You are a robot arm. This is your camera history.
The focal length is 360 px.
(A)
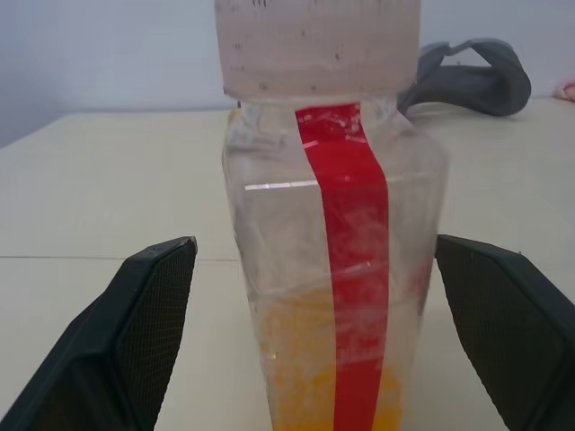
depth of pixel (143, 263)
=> About 7.2 centimeters
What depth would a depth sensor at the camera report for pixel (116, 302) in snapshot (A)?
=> About 6.2 centimeters
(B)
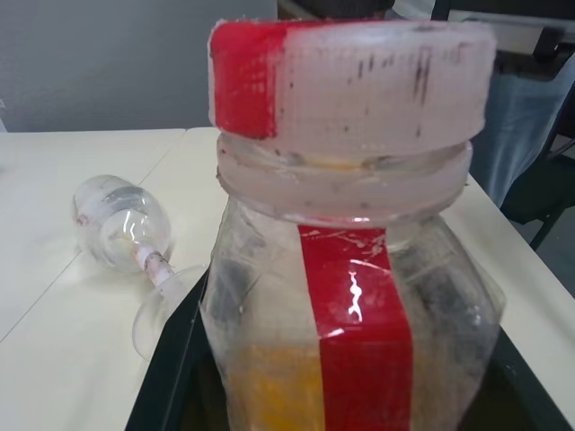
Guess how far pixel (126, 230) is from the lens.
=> About 25.2 centimeters
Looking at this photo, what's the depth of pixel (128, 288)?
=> About 26.8 centimeters
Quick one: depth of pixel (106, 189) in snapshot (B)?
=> About 26.2 centimeters
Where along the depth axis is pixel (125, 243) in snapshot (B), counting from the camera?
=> About 25.0 centimeters
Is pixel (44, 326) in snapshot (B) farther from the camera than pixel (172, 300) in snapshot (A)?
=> Yes
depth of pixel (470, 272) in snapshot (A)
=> About 7.9 centimeters
